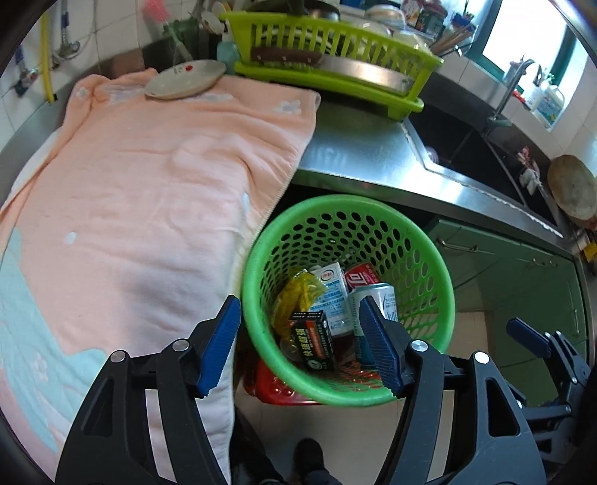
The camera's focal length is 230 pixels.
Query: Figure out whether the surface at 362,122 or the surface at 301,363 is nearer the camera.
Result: It's the surface at 301,363.
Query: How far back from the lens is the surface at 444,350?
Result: Roughly 21.5 cm.
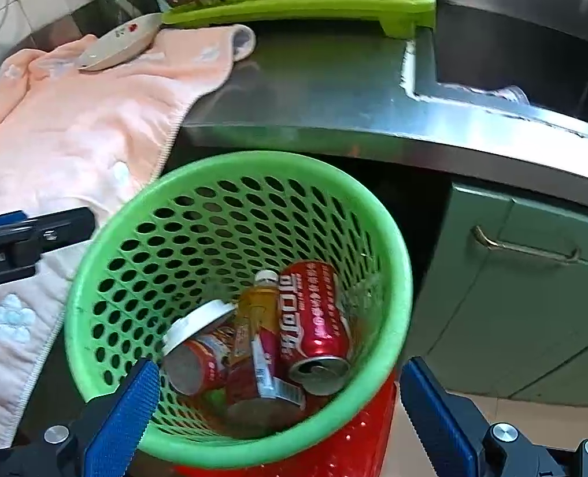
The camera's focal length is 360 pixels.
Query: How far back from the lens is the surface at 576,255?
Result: Roughly 29.0 cm.
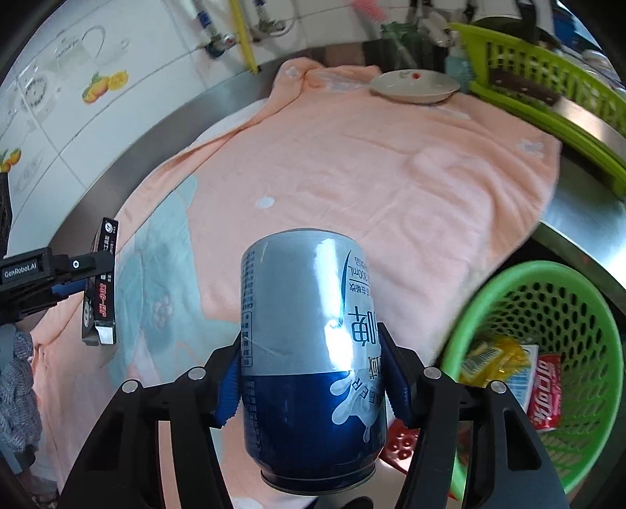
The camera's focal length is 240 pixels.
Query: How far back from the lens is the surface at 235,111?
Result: Roughly 42.9 cm.
